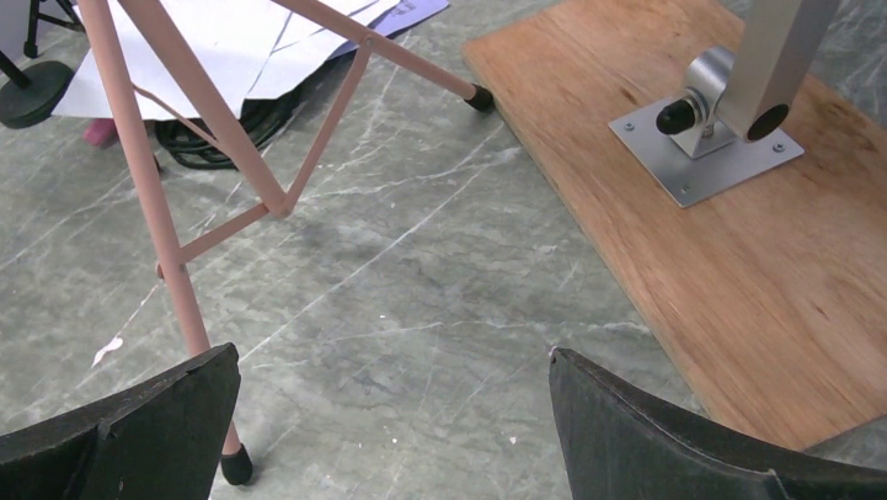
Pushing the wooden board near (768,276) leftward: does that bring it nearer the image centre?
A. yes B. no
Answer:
A.
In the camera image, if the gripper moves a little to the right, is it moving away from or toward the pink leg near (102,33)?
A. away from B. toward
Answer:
A.
